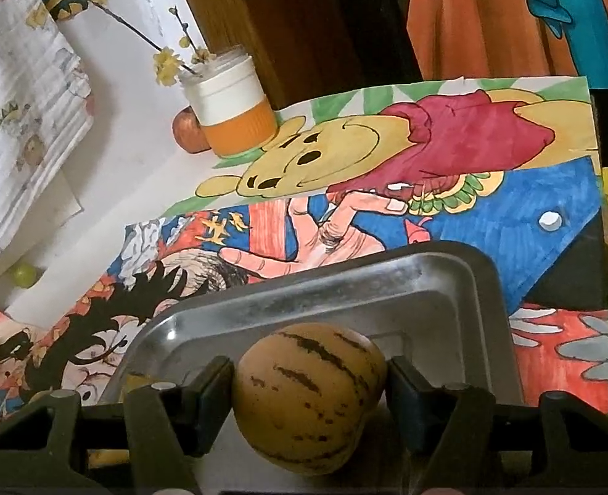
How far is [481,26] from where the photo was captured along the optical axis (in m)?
0.555

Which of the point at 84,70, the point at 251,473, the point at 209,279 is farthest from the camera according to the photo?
the point at 84,70

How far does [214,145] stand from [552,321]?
408 mm

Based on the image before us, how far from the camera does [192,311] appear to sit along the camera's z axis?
0.843 ft

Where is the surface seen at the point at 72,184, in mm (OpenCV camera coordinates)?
(-262, -72, 473)

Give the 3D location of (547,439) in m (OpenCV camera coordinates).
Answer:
(0.043, 0.033, 0.067)

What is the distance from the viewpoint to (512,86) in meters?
0.380

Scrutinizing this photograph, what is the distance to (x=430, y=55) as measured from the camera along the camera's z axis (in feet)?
2.057

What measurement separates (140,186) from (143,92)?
0.410 feet

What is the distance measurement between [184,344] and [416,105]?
0.300m

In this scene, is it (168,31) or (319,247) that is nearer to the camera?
(319,247)

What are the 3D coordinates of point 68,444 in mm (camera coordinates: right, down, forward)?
(-39, 33, 65)

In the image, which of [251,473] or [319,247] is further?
[319,247]

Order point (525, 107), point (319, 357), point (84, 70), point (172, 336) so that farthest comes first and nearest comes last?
point (84, 70) > point (525, 107) > point (172, 336) > point (319, 357)

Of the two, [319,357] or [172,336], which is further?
[172,336]

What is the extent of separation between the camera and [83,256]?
1.408ft

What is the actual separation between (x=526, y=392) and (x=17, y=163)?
0.455 meters

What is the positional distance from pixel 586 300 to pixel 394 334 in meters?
0.084

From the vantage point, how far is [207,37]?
0.524 meters

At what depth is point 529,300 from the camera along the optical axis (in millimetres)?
177

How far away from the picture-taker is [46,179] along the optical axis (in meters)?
0.420

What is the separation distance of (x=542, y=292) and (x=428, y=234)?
6.7 centimetres

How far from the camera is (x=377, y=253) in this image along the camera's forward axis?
22.3 cm
